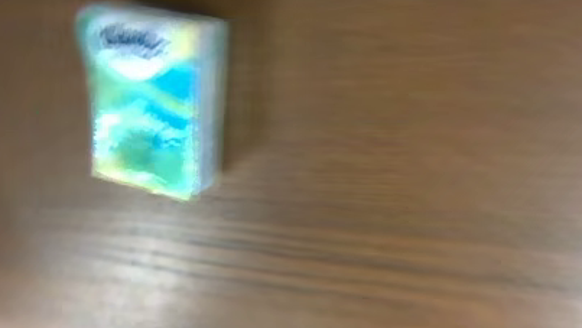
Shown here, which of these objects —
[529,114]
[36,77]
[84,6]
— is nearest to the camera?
[529,114]

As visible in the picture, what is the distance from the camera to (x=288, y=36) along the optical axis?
7.52 inches

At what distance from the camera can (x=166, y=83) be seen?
0.602ft

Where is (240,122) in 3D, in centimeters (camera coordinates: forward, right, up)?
(21.3, -2.2, 1.9)

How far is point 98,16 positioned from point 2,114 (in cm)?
12.8

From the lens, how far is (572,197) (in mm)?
169

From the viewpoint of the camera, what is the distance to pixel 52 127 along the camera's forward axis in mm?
260

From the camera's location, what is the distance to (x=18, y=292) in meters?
0.331

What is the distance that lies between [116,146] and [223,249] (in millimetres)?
77

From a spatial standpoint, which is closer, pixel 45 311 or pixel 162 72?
pixel 162 72

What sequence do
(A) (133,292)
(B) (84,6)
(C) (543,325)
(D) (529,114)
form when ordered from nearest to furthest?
(D) (529,114)
(C) (543,325)
(B) (84,6)
(A) (133,292)

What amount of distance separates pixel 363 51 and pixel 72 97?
0.505 feet

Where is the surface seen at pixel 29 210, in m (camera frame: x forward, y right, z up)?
(0.293, -0.160, -0.029)

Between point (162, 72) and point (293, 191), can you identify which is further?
point (293, 191)

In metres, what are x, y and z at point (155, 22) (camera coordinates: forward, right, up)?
(0.179, -0.050, 0.052)

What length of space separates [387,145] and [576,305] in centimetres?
10.2

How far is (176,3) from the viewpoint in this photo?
205 mm

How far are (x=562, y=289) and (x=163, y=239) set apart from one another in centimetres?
19.5

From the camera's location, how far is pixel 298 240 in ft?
0.736

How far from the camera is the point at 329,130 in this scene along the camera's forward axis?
19.8cm

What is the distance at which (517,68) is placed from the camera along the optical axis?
16.3cm

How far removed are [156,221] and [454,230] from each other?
0.506 ft

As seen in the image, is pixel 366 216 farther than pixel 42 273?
No
